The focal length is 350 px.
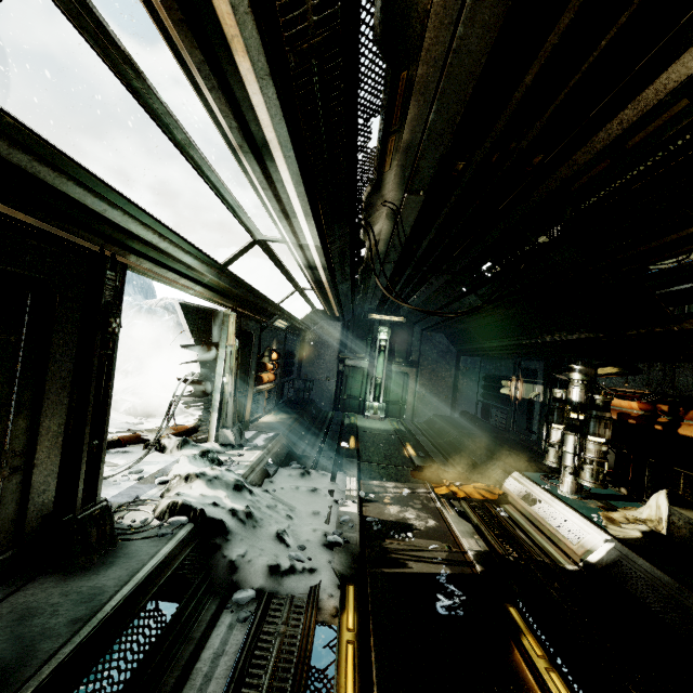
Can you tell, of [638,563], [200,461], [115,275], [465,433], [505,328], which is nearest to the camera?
[115,275]

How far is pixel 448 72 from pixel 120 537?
520 centimetres

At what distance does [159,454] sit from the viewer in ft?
19.7

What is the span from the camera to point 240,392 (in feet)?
25.8

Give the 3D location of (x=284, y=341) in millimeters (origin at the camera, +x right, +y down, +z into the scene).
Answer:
(-2166, -170, 12055)

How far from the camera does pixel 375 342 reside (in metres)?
15.3

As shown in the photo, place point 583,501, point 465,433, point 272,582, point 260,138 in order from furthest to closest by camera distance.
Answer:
point 465,433, point 583,501, point 272,582, point 260,138

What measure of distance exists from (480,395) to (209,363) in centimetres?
1208

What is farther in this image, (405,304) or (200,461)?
(200,461)

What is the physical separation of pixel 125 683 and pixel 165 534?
1.33m

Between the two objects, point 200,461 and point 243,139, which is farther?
point 200,461

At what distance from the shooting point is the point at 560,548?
5.20 meters

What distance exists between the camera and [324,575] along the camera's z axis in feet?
12.8

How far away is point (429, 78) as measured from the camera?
2.68 meters

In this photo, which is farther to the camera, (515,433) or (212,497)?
(515,433)

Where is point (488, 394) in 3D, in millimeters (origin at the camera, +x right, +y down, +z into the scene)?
(5914, 2001, 14391)

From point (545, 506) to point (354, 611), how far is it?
14.6 feet

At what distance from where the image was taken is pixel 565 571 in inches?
182

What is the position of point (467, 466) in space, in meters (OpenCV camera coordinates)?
(3.21, 3.18, 9.21)

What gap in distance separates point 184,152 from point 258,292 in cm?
413

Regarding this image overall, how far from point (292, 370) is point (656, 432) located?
11856mm

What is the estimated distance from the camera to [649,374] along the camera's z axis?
21.7ft

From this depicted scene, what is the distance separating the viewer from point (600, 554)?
15.4 feet
